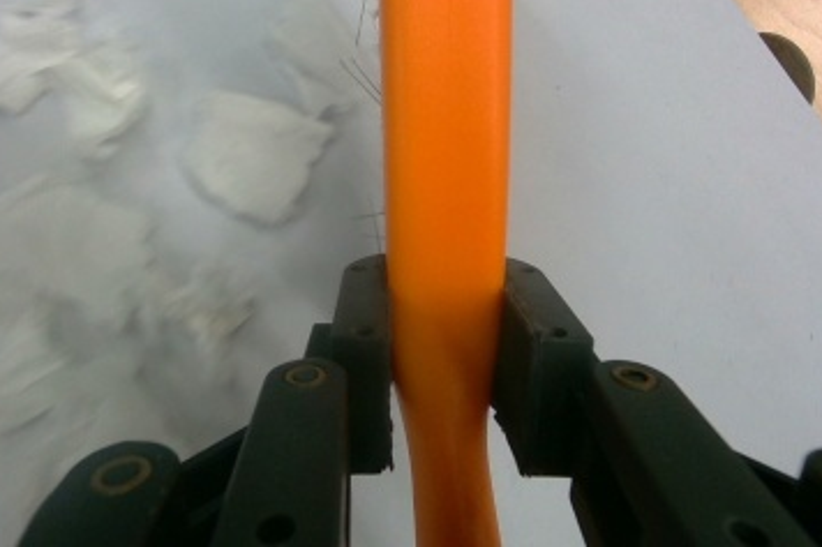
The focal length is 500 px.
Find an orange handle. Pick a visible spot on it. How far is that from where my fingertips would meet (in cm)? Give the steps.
Where the fingertips would meet: at (433, 298), depth ≈ 11.2 cm
Orange handle: at (444, 141), depth ≈ 8.3 cm
Forward = object depth - fingertip depth = 8.3 - 11.2 = -2.9 cm
Right of the fingertips ≈ 0.0 cm
Down from the fingertips ≈ -2.8 cm
Straight-line distance = sqrt(forward^2 + right^2 + down^2) = sqrt((-2.9)^2 + 0.0^2 + (-2.8)^2) = 4.0 cm
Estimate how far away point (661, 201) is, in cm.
21.3
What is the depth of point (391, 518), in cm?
18.3
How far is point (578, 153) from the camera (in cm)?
20.9
